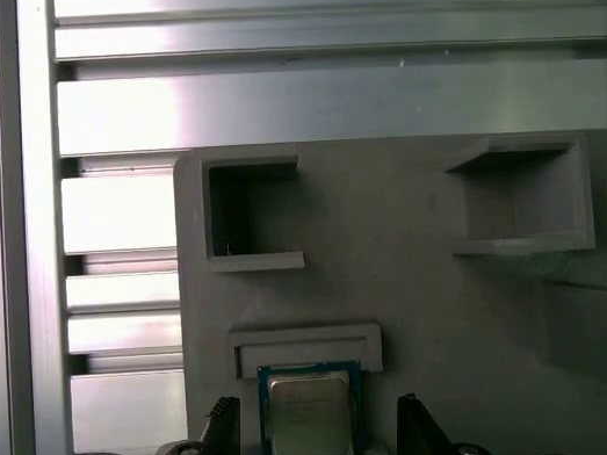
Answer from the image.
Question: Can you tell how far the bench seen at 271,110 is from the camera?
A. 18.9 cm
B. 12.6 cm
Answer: A

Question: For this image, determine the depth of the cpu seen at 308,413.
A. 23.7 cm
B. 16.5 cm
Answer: B

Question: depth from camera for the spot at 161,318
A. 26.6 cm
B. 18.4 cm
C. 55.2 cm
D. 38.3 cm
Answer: B

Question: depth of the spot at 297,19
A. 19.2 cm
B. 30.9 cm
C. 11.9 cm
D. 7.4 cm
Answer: A

